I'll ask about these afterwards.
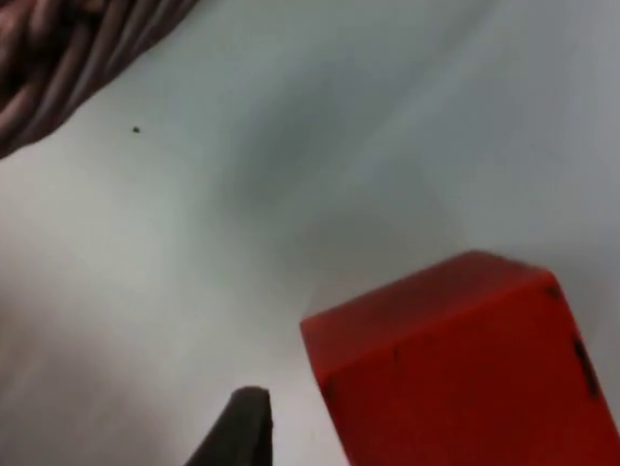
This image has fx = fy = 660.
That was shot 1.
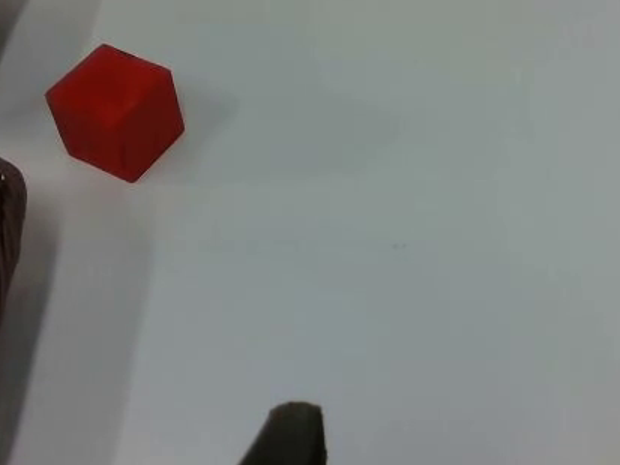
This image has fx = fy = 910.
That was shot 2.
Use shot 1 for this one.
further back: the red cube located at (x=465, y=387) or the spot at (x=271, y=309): The spot at (x=271, y=309)
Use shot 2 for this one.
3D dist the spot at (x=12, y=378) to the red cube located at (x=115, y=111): 0.149 m
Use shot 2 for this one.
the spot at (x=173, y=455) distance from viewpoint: 0.422 m
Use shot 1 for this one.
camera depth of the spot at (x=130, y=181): 0.170 m
